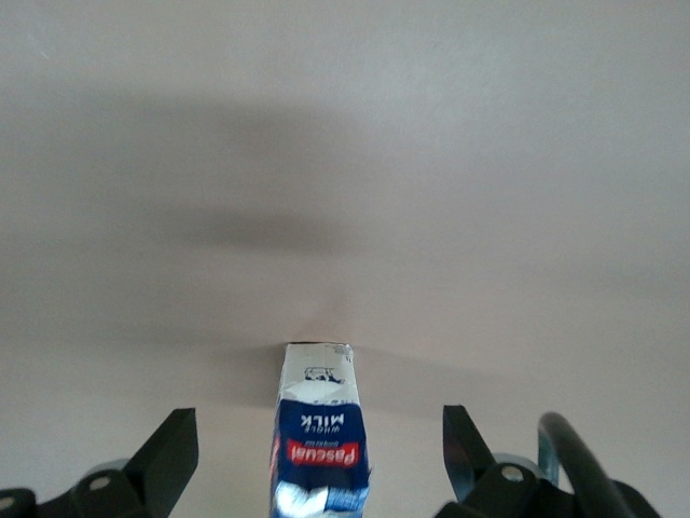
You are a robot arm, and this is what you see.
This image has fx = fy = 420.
Estimate how far the spot at 538,379 lies from the spot at 209,481 in the physical scene. No need to be exact. Answer: 43 cm
Verify: the spot at 394,445 has smaller depth from the camera than the spot at 618,65. Write 1 for yes and 0 for no. Answer: 0
Length of the straight line joining the spot at 2,326 and the spot at 618,65? No need to be exact. Answer: 67 cm
Is the separation between the spot at 2,326 and the camera under 80 cm? Write 1 for yes and 0 for no. Answer: 1
For my depth test, please say which of the spot at 209,481 and the spot at 198,41 is the farther object. Answer: the spot at 209,481
